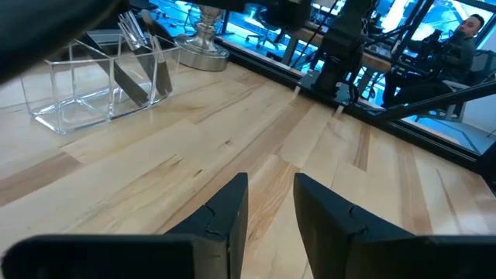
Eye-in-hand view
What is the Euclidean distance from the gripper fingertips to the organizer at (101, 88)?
~0.351 m
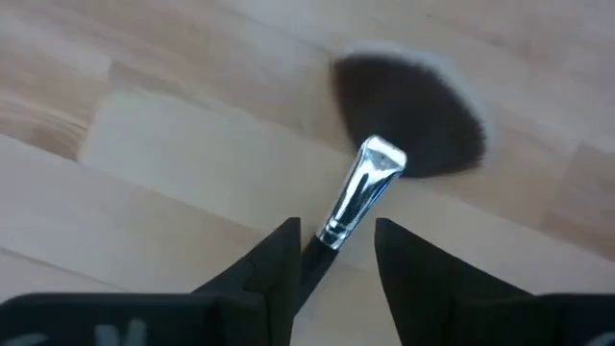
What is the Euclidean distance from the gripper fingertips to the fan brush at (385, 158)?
~0.035 m
